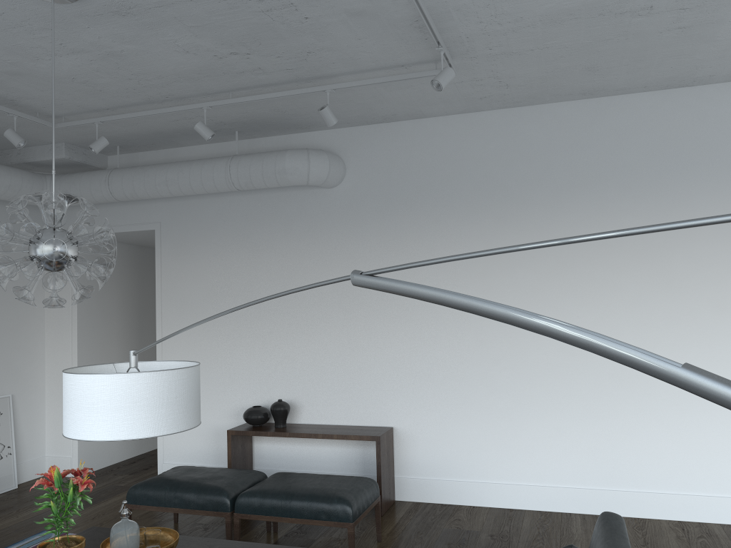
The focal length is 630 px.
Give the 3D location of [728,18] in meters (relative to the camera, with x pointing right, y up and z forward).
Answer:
(2.06, 1.46, 3.60)

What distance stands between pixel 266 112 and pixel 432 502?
11.4 feet

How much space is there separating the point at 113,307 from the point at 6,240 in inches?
174

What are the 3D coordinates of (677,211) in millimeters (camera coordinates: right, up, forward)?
(2340, 469, 4755)

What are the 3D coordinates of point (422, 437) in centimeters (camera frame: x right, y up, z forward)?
(47, -137, 529)

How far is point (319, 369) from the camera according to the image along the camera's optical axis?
560 cm

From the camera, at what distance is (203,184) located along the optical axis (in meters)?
5.57

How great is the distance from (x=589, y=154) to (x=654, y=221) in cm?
71

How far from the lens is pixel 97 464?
6629 mm

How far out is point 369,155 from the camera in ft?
18.1

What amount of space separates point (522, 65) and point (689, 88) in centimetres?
148

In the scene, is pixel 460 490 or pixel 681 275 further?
pixel 460 490

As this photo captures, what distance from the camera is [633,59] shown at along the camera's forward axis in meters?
4.19

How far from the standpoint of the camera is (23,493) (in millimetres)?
5837

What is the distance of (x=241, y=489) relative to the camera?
4.32 meters

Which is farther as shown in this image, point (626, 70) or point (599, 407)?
point (599, 407)

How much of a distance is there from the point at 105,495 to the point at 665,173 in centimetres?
545

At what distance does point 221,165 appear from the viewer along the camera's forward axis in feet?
18.0

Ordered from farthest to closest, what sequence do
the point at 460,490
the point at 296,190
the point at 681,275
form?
the point at 296,190, the point at 460,490, the point at 681,275

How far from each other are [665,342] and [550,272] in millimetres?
978

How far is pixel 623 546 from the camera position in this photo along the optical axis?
2472 millimetres

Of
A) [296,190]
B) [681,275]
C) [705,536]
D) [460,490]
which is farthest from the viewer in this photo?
[296,190]

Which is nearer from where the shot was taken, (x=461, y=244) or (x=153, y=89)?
(x=153, y=89)
